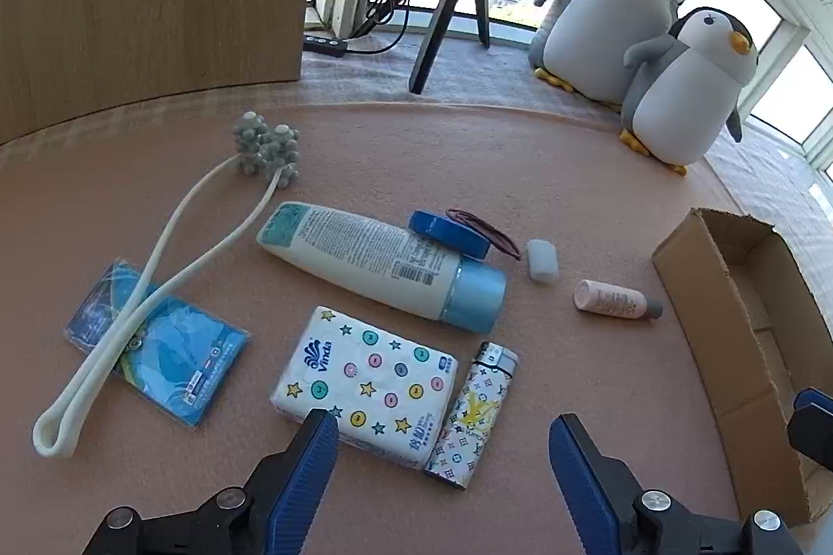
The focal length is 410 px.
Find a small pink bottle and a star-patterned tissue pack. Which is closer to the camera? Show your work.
Small pink bottle: pixel (615, 301), depth: about 26.2 cm
Star-patterned tissue pack: pixel (369, 387), depth: about 17.8 cm
Comparison: 17.8 < 26.2
Answer: star-patterned tissue pack
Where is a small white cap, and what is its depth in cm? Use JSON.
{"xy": [542, 261], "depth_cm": 27.0}
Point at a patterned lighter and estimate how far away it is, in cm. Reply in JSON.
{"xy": [472, 420], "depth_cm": 20.1}
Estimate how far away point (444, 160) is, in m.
0.313
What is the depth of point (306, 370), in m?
0.173
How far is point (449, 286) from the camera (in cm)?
21.6
